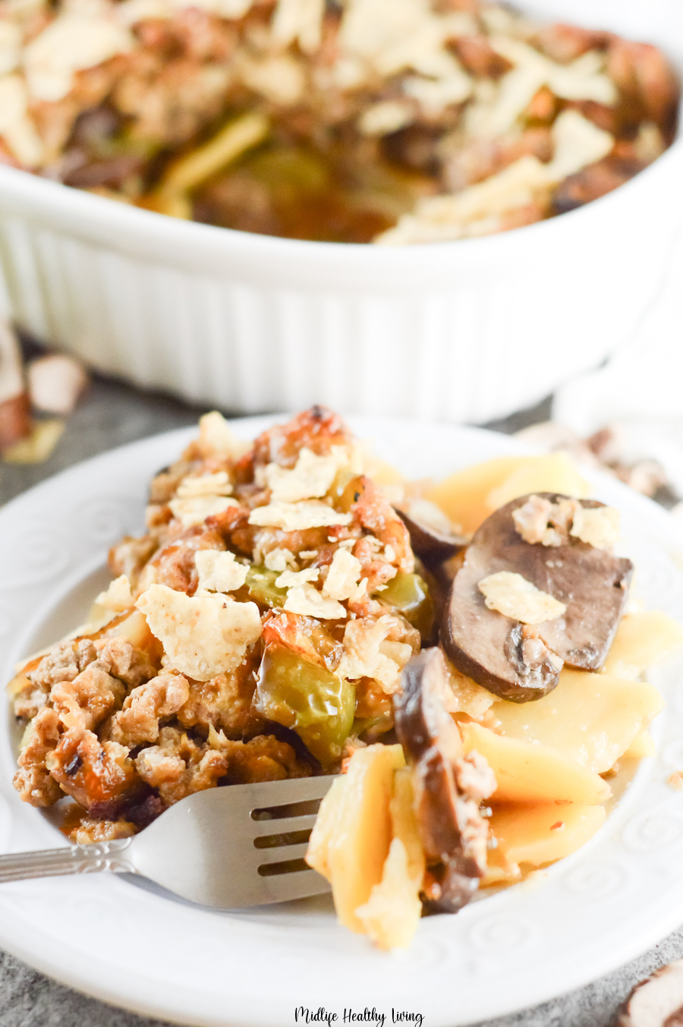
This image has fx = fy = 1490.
Tell me how far into the scene the white chip fragment at (200, 630) sits, measured from the camera. Report lengths in centimeters. Just the number.
Answer: 28.3
Tell me how far into the scene the sliced potato at (363, 830) sits, measured from the camera. Report lengths in centimeters. Just the number.
Answer: 26.0
Tell me how far into the scene the sliced mushroom at (442, 782) sits, measured from the camera. Report lengths in centimeters. Just the number.
Answer: 25.0
Tell me how far into the scene the spot at (611, 866) sits, measured from the camera. Report lengths in centimeters. Just the number.
Answer: 27.0
